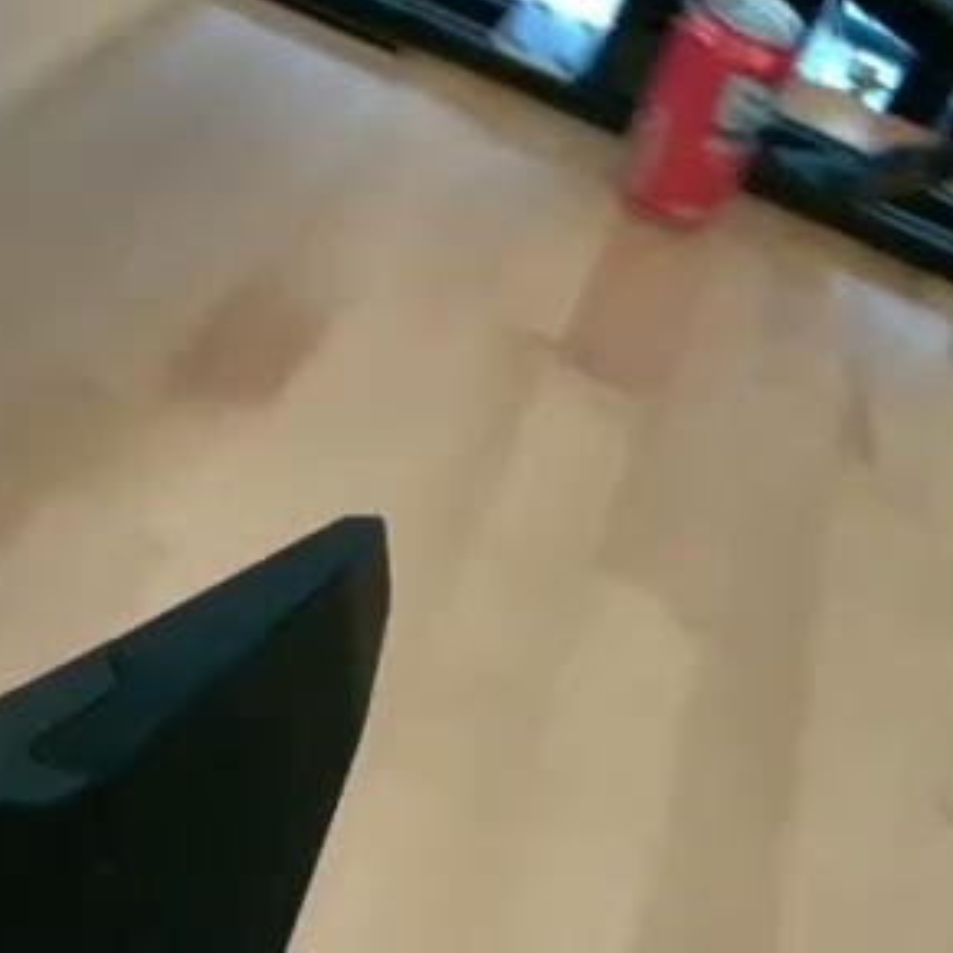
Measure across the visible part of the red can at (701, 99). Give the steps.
Physical span ≈ 6.2 cm
Edge pixels: (652, 79), (764, 124)
Span in pixels = sqrt((764 - 652)^2 + (124 - 79)^2) = 121 px
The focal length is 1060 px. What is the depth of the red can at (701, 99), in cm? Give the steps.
Distance from the camera = focal length * physical span / span in pixels = 1060 * 6.2 / 121 = 54.3 cm
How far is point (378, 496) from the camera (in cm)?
40.7
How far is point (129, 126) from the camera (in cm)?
50.0
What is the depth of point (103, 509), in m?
0.366
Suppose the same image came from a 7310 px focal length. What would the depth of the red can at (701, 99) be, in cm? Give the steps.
Distance from the camera = focal length * physical span / span in pixels = 7310 * 6.2 / 121 = 374.6 cm
